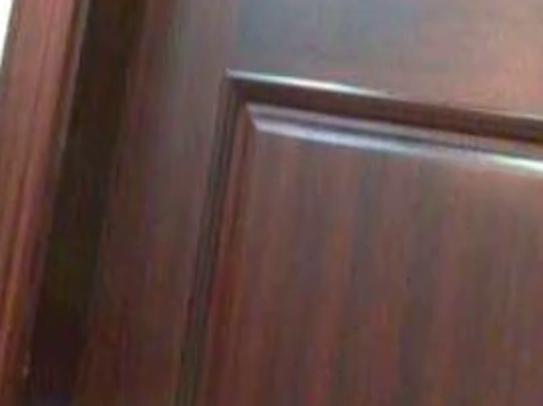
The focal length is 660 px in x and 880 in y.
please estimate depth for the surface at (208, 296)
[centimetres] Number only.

68.8

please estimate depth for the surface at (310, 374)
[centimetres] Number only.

64.9

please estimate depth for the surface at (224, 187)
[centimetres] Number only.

70.2

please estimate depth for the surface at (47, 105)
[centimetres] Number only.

64.1

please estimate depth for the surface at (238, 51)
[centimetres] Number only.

72.2

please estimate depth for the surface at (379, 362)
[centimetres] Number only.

63.4

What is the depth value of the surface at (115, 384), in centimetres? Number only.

69.6

